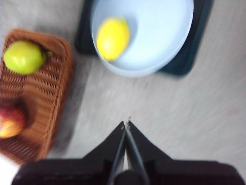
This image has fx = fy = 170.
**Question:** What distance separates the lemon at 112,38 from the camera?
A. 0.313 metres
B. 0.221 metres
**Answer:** A

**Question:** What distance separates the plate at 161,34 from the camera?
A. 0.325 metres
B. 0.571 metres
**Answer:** A

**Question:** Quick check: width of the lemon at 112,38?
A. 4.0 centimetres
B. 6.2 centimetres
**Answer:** B

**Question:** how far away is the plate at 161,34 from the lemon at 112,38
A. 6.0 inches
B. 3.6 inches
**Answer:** B

